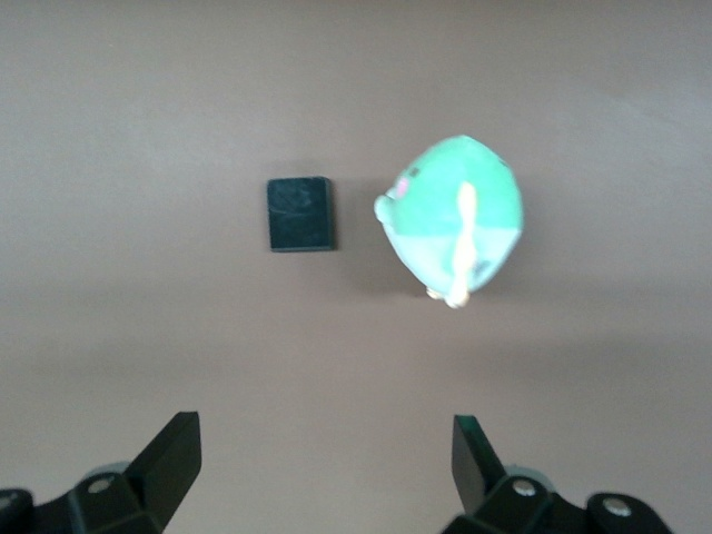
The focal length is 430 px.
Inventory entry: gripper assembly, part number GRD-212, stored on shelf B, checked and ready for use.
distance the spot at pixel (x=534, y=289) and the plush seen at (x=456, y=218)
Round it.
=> Roughly 22 cm.
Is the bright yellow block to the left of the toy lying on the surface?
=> The block there is black, not yellow.
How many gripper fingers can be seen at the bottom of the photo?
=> Two gripper fingers can be seen.
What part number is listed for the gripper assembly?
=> GRD-212
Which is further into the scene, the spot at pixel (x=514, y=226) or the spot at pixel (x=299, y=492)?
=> That would be the spot at pixel (x=299, y=492).
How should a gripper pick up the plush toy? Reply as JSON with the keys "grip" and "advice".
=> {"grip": "gentle", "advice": "Close the fingers slowly around the middle of the body, since it looks soft and may squash."}
